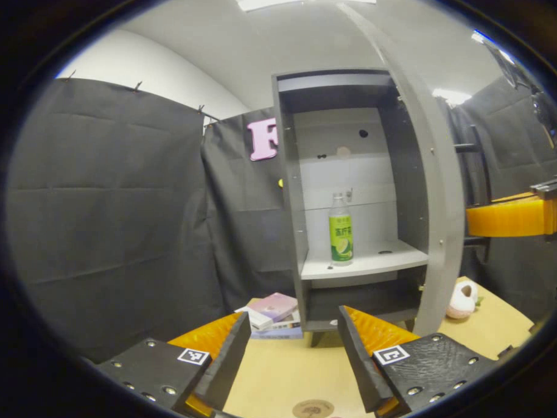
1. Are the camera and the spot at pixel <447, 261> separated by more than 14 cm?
Yes.
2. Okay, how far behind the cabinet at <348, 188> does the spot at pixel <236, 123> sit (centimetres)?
55 cm.
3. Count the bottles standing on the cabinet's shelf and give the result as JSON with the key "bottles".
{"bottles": 1}
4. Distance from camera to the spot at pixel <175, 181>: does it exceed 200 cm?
No.
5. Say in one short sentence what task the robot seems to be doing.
The gripper seems to be reaching toward an open cabinet, perhaps to handle the item on its shelf.
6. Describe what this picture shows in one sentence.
A fisheye view shows a two-jawed gripper in front of an open grey cabinet holding a green-labelled bottle, with dark curtains behind and a few books on the light wooden surface.
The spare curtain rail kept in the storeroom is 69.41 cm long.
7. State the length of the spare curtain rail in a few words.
69.41 cm long
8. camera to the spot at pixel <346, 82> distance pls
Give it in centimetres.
45 cm.
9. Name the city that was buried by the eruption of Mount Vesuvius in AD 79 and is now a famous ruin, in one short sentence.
The city was Pompeii.
